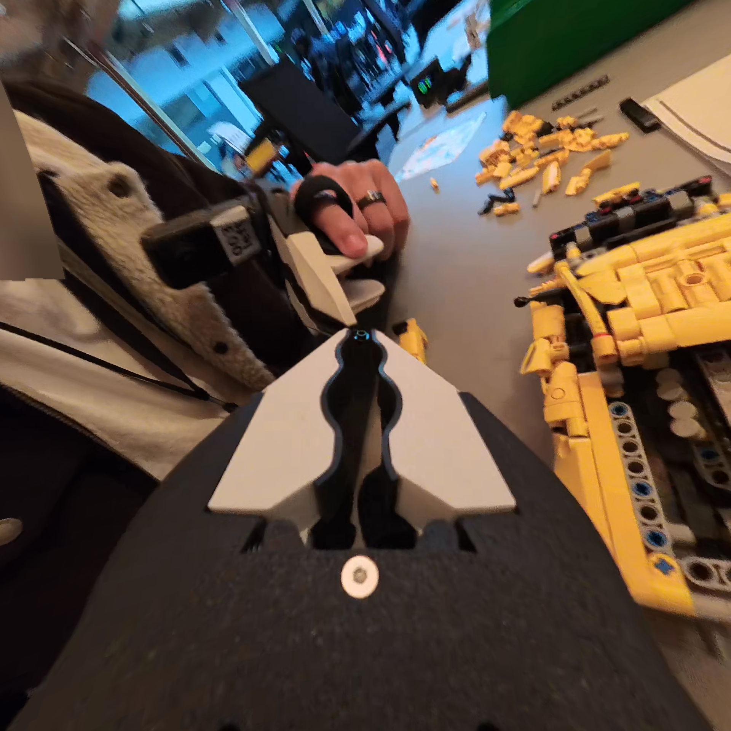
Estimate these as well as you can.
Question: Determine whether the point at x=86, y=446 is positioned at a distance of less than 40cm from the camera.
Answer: yes

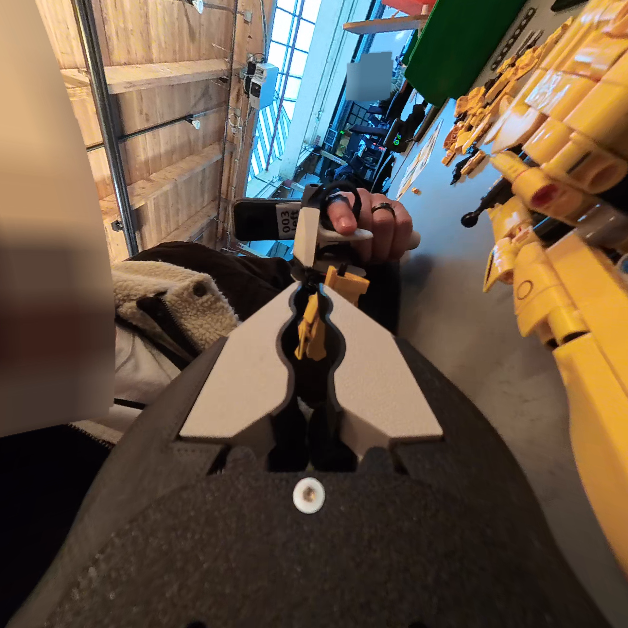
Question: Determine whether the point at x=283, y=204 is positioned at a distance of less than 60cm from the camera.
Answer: yes

